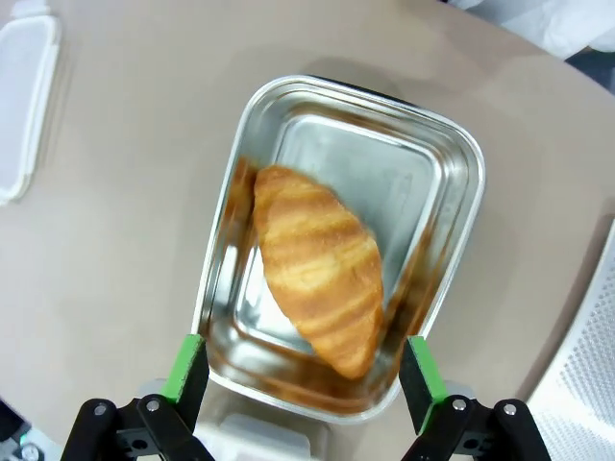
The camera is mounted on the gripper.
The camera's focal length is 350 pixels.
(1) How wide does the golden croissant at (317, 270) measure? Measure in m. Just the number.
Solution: 0.065
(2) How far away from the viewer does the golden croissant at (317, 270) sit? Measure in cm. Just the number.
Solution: 18.3
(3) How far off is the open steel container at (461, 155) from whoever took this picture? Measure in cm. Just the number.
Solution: 16.6
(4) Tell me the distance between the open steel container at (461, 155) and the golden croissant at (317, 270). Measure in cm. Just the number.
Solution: 9.7
